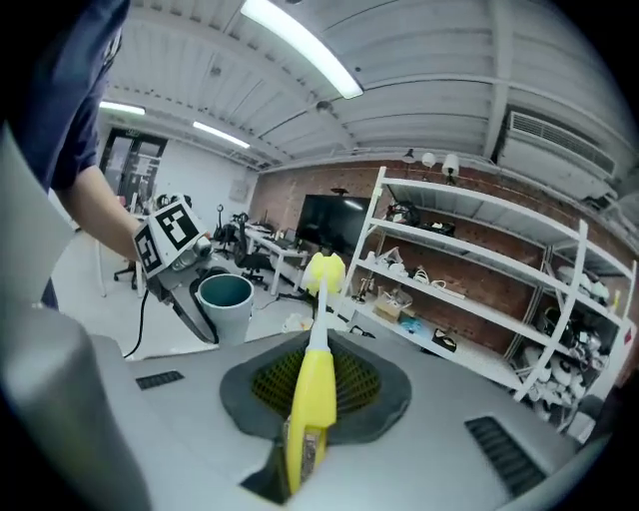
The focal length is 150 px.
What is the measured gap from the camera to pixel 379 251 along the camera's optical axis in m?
1.820

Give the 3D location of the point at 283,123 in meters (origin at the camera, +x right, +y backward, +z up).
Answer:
(-0.645, -2.064, 2.291)

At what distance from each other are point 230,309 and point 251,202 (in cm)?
527.0

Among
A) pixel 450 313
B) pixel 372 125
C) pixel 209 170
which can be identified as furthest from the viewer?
pixel 209 170

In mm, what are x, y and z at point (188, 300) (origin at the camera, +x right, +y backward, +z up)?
(-171, -154, -58)

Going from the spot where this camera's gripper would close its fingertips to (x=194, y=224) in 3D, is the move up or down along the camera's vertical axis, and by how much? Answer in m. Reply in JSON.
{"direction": "up", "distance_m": 0.099}

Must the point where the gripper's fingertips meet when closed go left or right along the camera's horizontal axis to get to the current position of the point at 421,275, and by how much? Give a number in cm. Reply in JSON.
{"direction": "right", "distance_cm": 83.8}

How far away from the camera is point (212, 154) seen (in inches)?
129.62

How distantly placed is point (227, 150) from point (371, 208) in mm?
4390

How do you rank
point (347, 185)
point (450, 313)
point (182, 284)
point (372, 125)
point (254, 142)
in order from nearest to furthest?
point (182, 284), point (450, 313), point (372, 125), point (347, 185), point (254, 142)

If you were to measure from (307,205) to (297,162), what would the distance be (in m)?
1.647

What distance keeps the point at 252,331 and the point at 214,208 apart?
4183 millimetres

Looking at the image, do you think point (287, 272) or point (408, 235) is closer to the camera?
point (408, 235)

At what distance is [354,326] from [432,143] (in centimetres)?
259.5

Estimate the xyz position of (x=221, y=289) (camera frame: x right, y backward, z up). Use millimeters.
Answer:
(-164, -221, -56)

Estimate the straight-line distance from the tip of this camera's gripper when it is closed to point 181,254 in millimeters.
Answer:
193

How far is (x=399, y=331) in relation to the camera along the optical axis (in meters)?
1.091

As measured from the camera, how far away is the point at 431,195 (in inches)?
46.21

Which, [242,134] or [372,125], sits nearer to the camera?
[372,125]

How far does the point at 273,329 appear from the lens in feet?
5.015

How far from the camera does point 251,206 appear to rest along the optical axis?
456.0 centimetres

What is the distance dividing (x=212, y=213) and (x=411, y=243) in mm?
5039

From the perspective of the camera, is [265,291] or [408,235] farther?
[265,291]

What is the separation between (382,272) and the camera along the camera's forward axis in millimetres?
1287

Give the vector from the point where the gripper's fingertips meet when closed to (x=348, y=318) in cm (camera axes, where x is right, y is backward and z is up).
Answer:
(39.2, -184.3, -79.9)

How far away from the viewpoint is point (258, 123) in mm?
2124

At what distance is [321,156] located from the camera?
2.775 m
